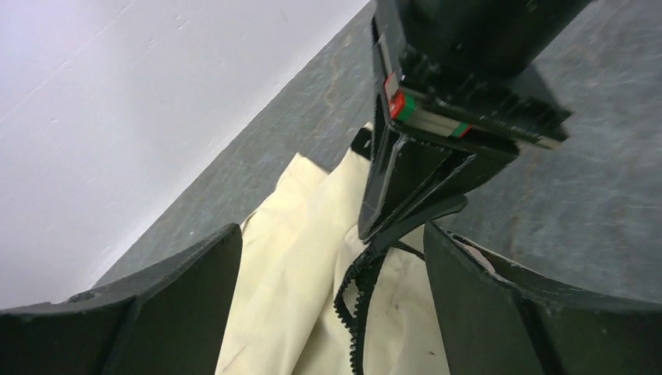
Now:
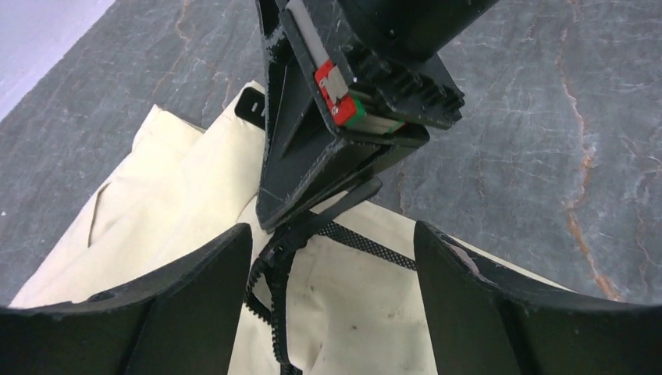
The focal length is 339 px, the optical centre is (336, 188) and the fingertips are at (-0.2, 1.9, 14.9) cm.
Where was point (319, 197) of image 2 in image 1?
[407, 209]
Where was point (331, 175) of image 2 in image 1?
[408, 180]
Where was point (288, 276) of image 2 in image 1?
[374, 287]
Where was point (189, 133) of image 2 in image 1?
[318, 175]
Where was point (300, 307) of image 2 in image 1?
[381, 320]
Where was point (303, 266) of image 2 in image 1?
[389, 280]
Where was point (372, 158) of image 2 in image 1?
[450, 167]
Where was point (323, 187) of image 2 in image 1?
[406, 195]
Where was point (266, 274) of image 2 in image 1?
[356, 281]
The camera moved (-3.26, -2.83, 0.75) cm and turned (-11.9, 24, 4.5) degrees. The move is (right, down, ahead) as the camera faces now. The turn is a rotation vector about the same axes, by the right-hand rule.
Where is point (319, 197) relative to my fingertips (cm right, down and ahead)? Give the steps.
Same point in image 1: (407, 209)
Lens distortion: small
Corrected for the turn = (407, 209) rotated by (11.9, -24, -4.5) degrees = (261, 137)
Parallax in y = 137 - 197 = -60 px
Pixels from centre = 137 - 188 = -51 px
Depth = (focal length * move down - pixels from centre * move ahead) / parallax = (339 * (-2.83) - (-51) * 0.75) / (-60) = (-959.37 - (-38.25)) / (-60) = -921.12 / (-60) = 15.4 cm
Right of the camera = (x - centre x) * depth / focal length = (319 - 336) * 15.4 / 339 = -0.8 cm
Down from the camera = (y - centre y) * depth / focal length = (197 - 188) * 15.4 / 339 = 0.4 cm
From the fingertips = (right, down, depth) - fingertips = (-0.8, 0.4, 15.4) - (-0.2, 1.9, 14.9) = (-0.6, -1.5, 0.5) cm
Between the fingers? maybe
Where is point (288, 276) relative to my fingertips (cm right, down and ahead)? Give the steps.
Same point in image 1: (374, 287)
Lens distortion: small
Corrected for the turn = (374, 287) rotated by (11.9, -24, -4.5) degrees = (234, 218)
Parallax in y = 218 - 276 = -58 px
Pixels from centre = 218 - 188 = 30 px
Depth = (focal length * move down - pixels from centre * move ahead) / parallax = (339 * (-2.83) - 30 * 0.75) / (-58) = (-959.37 - 22.5) / (-58) = -981.87 / (-58) = 16.9 cm
Right of the camera = (x - centre x) * depth / focal length = (288 - 336) * 16.9 / 339 = -2.4 cm
Down from the camera = (y - centre y) * depth / focal length = (276 - 188) * 16.9 / 339 = 4.4 cm
From the fingertips = (right, down, depth) - fingertips = (-2.4, 4.4, 16.9) - (-0.2, 1.9, 14.9) = (-2.2, 2.5, 2.0) cm
Between the fingers? no
